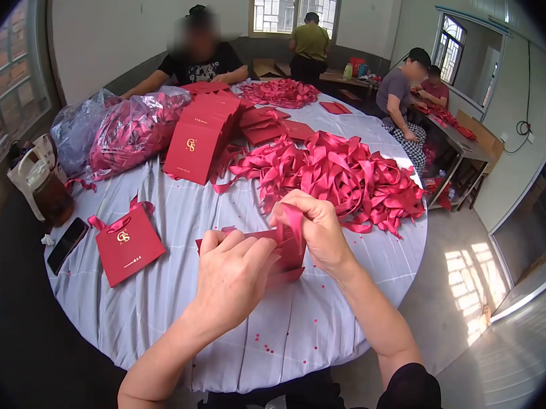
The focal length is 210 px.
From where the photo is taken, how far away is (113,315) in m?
0.252

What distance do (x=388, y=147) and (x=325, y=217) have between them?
2.122ft

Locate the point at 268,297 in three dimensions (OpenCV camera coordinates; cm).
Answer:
(-0.8, 15.4, 32.7)

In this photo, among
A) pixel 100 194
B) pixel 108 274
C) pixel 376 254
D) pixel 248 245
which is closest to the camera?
pixel 248 245

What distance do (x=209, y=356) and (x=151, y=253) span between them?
0.214 metres

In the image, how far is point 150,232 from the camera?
0.368m

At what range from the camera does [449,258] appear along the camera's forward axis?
129.1 cm

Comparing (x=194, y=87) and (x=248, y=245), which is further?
(x=194, y=87)

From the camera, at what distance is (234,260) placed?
0.646ft

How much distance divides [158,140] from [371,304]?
628mm

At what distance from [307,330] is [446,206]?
1909 mm

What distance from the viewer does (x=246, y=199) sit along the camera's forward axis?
47.1 cm

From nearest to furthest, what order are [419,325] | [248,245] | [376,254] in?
1. [248,245]
2. [376,254]
3. [419,325]

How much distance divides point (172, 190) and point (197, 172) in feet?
0.253

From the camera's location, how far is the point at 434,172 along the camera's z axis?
1.994 metres

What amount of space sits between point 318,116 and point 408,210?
552 mm

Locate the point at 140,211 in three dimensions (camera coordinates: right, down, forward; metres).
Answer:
(-0.286, 0.015, 0.392)

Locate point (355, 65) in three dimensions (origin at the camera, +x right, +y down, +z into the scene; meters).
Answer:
(1.277, -2.141, 2.537)

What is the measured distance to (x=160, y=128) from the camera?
508 mm

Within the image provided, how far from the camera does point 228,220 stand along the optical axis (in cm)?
42.8

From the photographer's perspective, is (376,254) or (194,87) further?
(194,87)

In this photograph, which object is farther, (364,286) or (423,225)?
(423,225)

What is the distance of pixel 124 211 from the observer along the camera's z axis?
41.7 cm
